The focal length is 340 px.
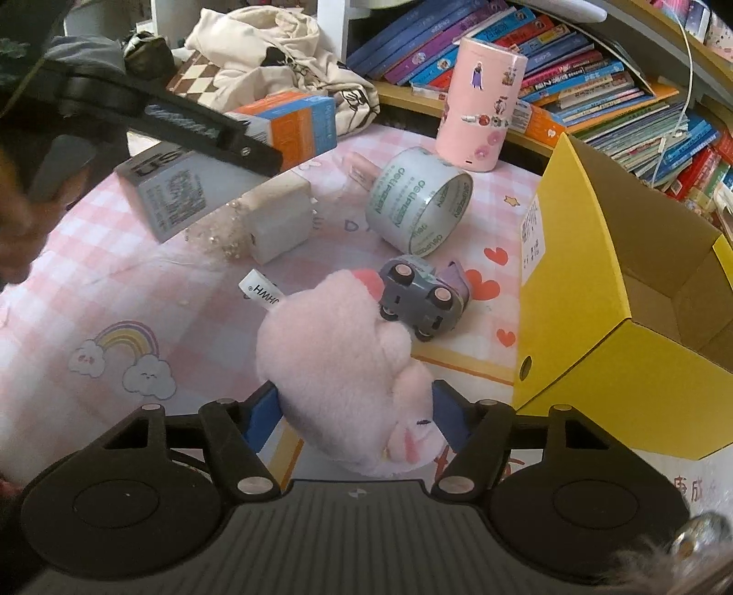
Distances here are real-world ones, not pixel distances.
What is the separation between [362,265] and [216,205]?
0.429 feet

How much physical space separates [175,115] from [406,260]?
0.168 m

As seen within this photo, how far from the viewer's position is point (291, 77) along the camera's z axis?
14.28 inches

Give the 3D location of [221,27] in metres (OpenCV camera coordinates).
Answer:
(-0.167, -0.350, 0.300)

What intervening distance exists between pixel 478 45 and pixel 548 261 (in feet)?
0.836

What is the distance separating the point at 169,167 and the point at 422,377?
0.516 feet

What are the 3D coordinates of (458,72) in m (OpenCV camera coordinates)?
(0.121, -0.270, 0.317)

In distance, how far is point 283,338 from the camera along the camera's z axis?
134 mm

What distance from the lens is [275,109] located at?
0.633ft

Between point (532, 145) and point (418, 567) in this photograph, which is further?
point (532, 145)

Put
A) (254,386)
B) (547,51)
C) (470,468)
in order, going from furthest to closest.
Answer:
1. (547,51)
2. (254,386)
3. (470,468)

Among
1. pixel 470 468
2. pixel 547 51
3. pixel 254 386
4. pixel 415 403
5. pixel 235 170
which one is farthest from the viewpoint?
pixel 547 51

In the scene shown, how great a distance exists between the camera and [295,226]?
263 millimetres

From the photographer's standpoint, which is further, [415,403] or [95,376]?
[95,376]

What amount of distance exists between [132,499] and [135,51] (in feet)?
1.943

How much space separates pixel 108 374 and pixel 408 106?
1.618ft

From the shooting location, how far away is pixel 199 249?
0.905 ft

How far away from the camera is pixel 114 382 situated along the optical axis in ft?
0.640

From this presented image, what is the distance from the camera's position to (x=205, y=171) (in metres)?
0.164

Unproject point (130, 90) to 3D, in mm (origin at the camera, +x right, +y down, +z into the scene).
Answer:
(-82, -79, 87)

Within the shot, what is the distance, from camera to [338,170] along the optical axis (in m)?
0.363

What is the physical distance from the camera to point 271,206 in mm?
250

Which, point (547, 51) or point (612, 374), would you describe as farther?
point (547, 51)
